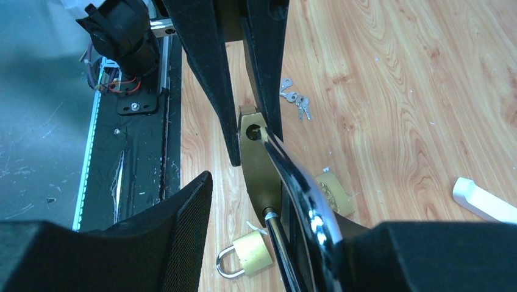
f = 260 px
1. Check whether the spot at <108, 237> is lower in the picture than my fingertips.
Yes.
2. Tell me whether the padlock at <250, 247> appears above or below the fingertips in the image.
In the image, the padlock at <250, 247> is below the fingertips.
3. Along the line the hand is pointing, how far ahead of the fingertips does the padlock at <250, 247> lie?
3.9 cm ahead.
